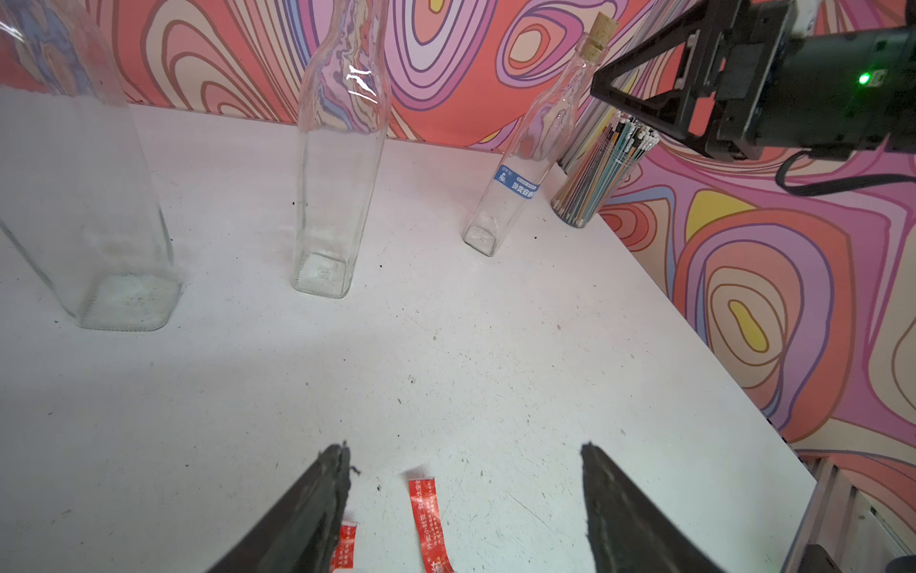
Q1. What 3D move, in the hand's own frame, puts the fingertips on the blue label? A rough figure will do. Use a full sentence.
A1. In gripper coordinates, the offset from the fingertips to the blue label is 7 centimeters to the right, 1 centimeter up and 33 centimeters forward.

